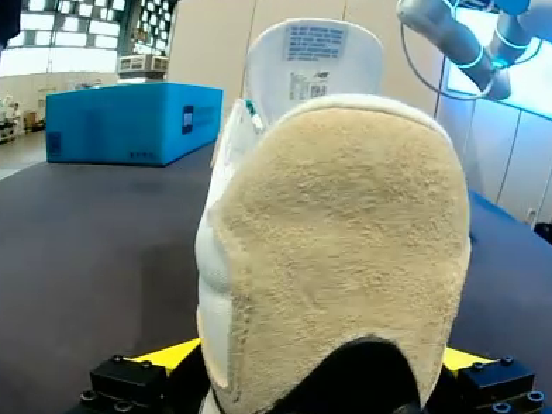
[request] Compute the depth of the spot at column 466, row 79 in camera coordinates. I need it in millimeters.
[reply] approximately 1584 mm
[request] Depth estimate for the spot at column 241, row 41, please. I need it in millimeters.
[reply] approximately 2296 mm
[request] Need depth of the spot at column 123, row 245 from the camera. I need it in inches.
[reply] approximately 9.0 in
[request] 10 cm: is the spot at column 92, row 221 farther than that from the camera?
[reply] yes
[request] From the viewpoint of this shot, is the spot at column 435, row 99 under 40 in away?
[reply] no
